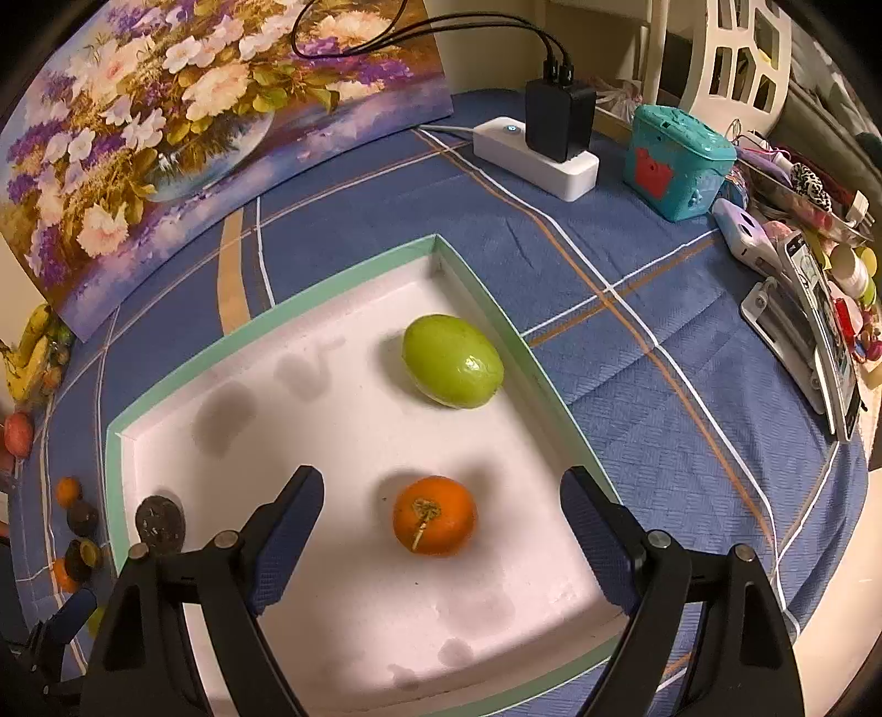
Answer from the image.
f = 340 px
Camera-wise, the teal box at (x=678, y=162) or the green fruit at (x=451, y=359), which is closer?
The green fruit is closer to the camera.
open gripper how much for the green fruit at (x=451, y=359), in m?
I'd say 0.049 m.
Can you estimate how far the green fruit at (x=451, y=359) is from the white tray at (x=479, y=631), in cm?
It comes to 12.8 cm.
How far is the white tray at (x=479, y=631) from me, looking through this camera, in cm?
Its depth is about 12.5 cm.
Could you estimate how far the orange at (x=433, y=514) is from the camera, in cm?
Estimated at 12.3 cm.
